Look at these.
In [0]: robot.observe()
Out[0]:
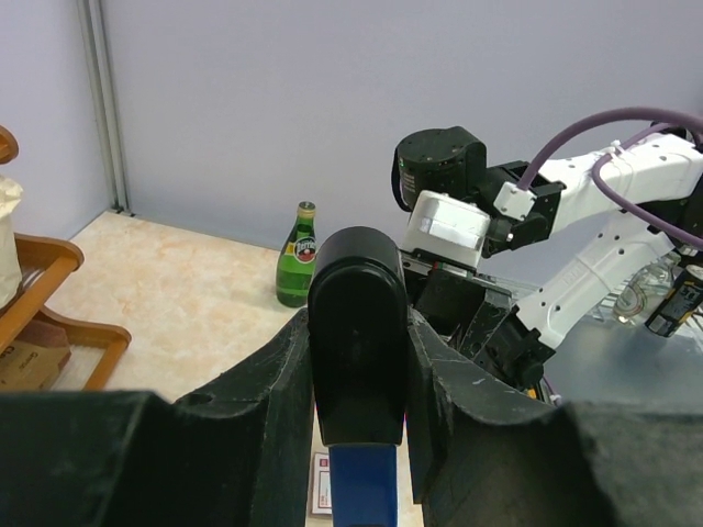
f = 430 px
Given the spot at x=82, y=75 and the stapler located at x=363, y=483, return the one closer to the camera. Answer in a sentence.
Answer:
I'd say the stapler located at x=363, y=483.
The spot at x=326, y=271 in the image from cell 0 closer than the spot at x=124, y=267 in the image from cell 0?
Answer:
Yes.
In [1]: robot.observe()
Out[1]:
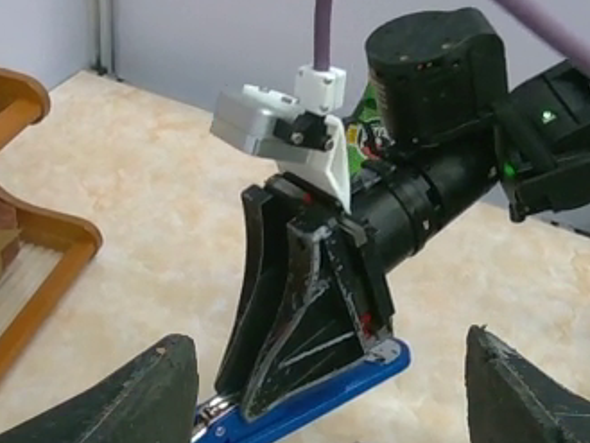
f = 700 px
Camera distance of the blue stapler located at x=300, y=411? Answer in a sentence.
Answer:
I'd say 40.8 cm.
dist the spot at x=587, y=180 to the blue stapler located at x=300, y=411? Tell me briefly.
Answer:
Just about 21.0 cm.
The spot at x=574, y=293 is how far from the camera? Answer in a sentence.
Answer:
That's 73.5 cm.
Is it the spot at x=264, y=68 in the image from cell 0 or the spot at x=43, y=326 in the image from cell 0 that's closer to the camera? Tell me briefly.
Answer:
the spot at x=43, y=326 in the image from cell 0
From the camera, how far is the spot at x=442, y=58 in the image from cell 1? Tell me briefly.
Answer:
Maybe 35.4 cm.
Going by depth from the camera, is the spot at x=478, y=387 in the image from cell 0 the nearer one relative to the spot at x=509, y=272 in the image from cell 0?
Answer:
Yes.
